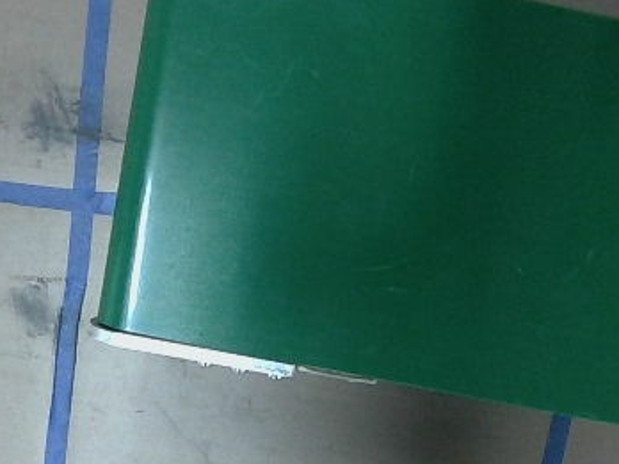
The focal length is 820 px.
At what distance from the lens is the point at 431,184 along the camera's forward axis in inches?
12.36

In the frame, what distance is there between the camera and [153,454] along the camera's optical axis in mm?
393

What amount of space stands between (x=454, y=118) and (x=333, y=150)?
46 millimetres

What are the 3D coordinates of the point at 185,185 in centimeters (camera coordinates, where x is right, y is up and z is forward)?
(-4.6, 1.7, 30.9)

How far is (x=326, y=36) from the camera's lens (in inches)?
12.06

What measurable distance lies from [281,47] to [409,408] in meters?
0.187

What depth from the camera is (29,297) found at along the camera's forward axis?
38.2 cm

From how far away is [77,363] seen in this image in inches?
15.21

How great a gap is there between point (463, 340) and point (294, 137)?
0.334ft

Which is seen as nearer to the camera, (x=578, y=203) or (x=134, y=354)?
(x=578, y=203)

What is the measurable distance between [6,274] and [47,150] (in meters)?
0.062

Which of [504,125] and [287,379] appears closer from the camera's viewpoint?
[504,125]

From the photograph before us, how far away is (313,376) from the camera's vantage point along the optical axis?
39.3 centimetres

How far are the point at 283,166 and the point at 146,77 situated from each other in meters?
0.060

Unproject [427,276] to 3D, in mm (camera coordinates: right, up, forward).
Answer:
(45, -17, 317)

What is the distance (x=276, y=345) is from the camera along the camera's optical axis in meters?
0.317

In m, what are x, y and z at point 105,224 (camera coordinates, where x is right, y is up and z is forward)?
(-0.095, 0.003, 0.380)

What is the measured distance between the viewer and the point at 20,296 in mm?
382

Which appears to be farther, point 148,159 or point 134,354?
point 134,354

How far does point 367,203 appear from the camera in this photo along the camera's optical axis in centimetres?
31.4

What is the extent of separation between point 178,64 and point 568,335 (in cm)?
18.0
